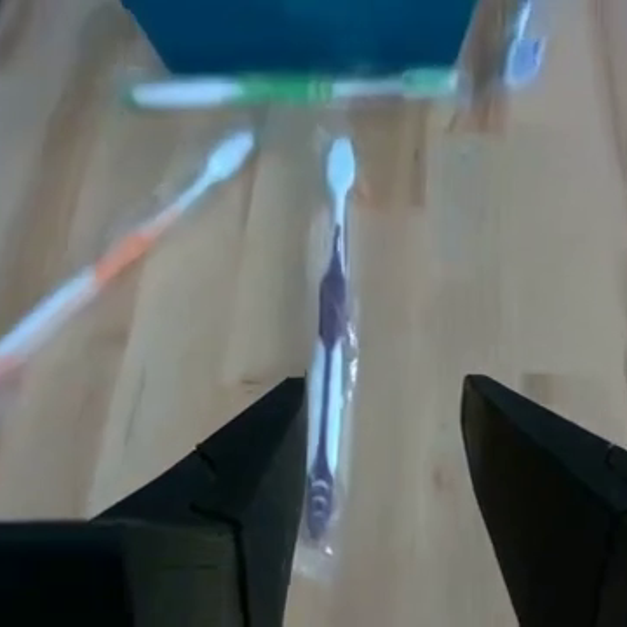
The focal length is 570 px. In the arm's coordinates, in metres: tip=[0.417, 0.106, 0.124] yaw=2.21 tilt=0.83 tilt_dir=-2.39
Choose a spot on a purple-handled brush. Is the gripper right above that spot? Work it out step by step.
Purple-handled brush: pixel (328, 356)
Where the gripper would land: (408, 501)
Gap right in the picture ≈ -0.032 m
Gap up in the picture ≈ 0.060 m
Picture right, in the arm's axes = (cos(yaw), sin(yaw)) = (cos(2.21), sin(2.21)) = (-0.597, 0.803)
Picture up, in the arm's axes = (-sin(yaw), cos(yaw)) = (-0.803, -0.597)
Move = gap right × picture right + gap up × picture up = -0.032 × (-0.597, 0.803) + 0.060 × (-0.803, -0.597) = (-0.029, -0.062) m
Goal = tip + move = (0.417, 0.106) + (-0.029, -0.062) = (0.388, 0.044) m
Distance to move = √((-0.029)² + (-0.062)²) = 0.068 m
Lined up (within 0.02 m)? 0.068 ≥ 0.02, so no
